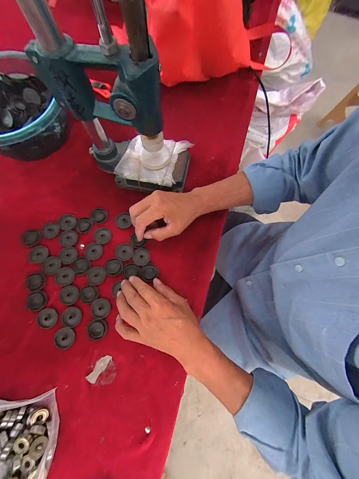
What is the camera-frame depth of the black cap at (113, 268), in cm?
34.4
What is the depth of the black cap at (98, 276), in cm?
34.1
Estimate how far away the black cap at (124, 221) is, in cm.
37.0
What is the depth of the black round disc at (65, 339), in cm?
31.0
